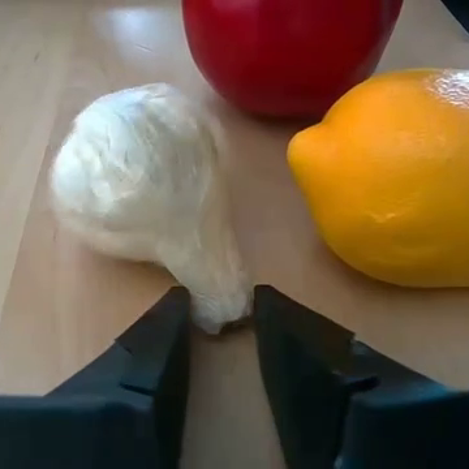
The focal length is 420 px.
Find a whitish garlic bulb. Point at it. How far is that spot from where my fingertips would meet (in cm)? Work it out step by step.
Where the fingertips would meet: pixel (218, 312), depth ≈ 11.0 cm
Whitish garlic bulb: pixel (140, 194), depth ≈ 9.1 cm
Ahead = object depth − fingertip depth = 9.1 − 11.0 = -1.9 cm
Right of the fingertips ≈ -1.9 cm
Down from the fingertips ≈ -2.8 cm
Straight-line distance = √(ahead² + right² + down²) = √((-1.9)² + (-1.9)² + (-2.8)²) = 3.9 cm
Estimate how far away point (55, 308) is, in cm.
10.4
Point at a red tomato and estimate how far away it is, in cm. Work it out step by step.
Position in the image: (284, 52)
Opposite edges: (193, 58), (379, 58)
Span in the image = 379 − 193 = 186 px
Physical span ≈ 6.0 cm
Depth = focal length × physical span ÷ span in the image = 420 × 6.0 ÷ 186 = 13.5 cm
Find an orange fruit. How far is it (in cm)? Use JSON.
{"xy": [440, 164], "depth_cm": 8.5}
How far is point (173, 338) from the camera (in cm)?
7.7
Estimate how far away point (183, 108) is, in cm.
10.1
